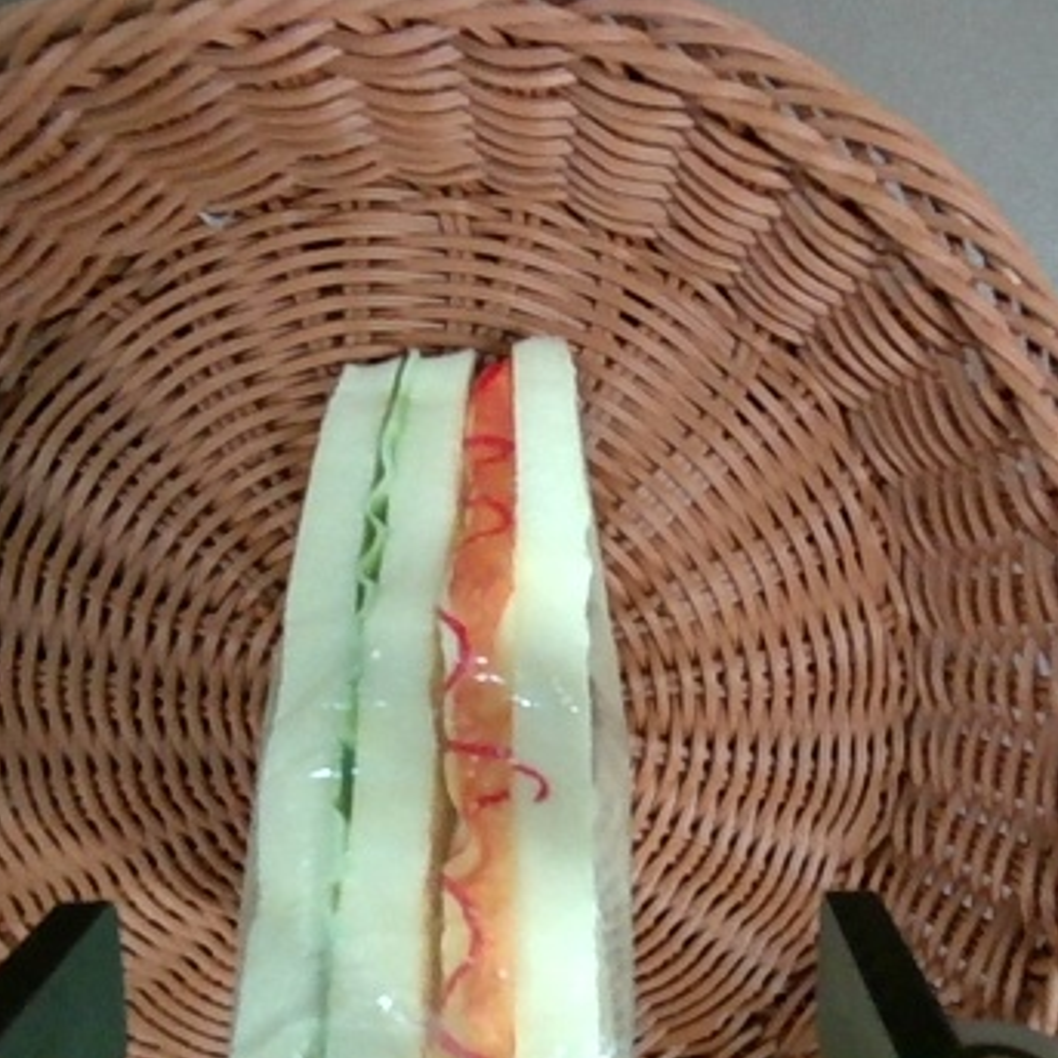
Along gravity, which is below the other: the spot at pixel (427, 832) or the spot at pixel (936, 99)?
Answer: spot at pixel (936, 99)
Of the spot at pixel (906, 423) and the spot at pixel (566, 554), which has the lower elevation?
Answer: spot at pixel (906, 423)
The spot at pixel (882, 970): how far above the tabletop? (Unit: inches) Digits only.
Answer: 5.9
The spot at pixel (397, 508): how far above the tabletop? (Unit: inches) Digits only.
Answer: 2.0
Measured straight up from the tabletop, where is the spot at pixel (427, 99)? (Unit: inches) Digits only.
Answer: 1.4
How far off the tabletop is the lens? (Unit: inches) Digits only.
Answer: 10.2
